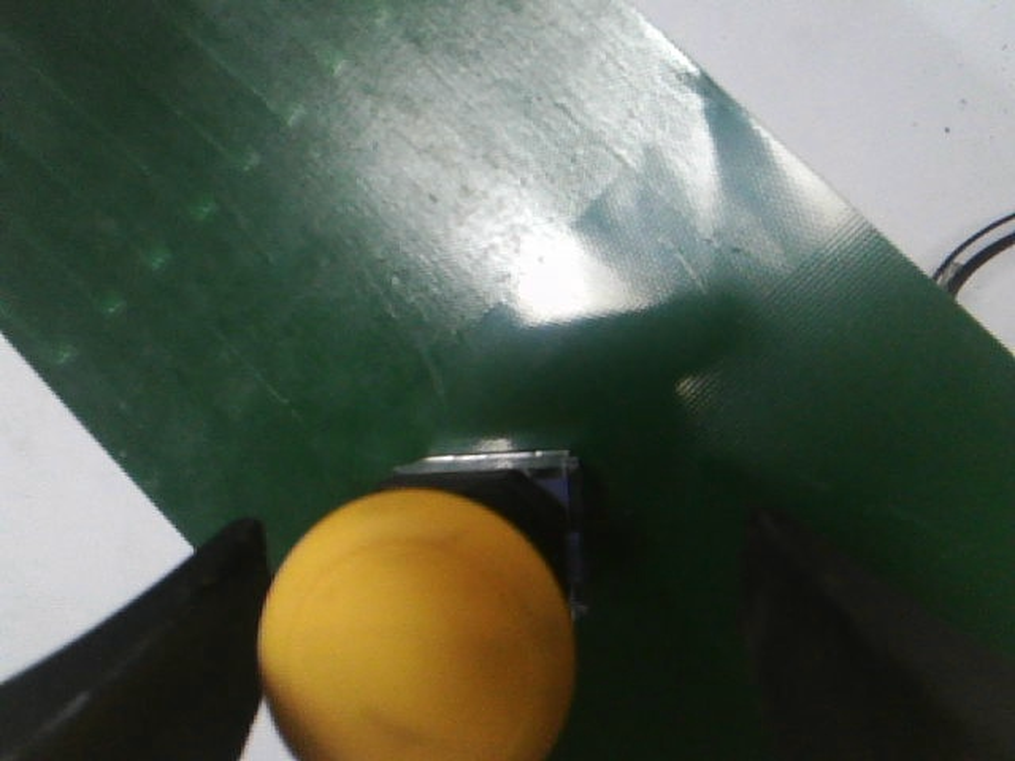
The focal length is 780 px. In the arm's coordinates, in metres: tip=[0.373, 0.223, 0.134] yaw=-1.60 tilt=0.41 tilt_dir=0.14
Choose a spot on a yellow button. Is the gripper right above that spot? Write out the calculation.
Yellow button: pixel (417, 642)
Where the gripper would land: (523, 576)
Offset right in the picture: about -0.009 m
Offset up in the picture: about 0.000 m
Picture right, in the arm's axes = (cos(yaw), sin(yaw)) = (cos(-1.60), sin(-1.60)) = (-0.029, -1.000)
Picture up, in the arm's axes = (-sin(yaw), cos(yaw)) = (1.000, -0.029)
Move = offset right * picture right + offset up * picture up = -0.009 * (-0.029, -1.000) + 0.000 * (1.000, -0.029) = (0.000, 0.009) m
Target = tip + move = (0.373, 0.223) + (0.000, 0.009) = (0.373, 0.232) m
Distance to move = sqrt(0.000^2 + 0.009^2) = 0.009 m
Lined up (within 0.02 m)? 0.009 < 0.02, so yes
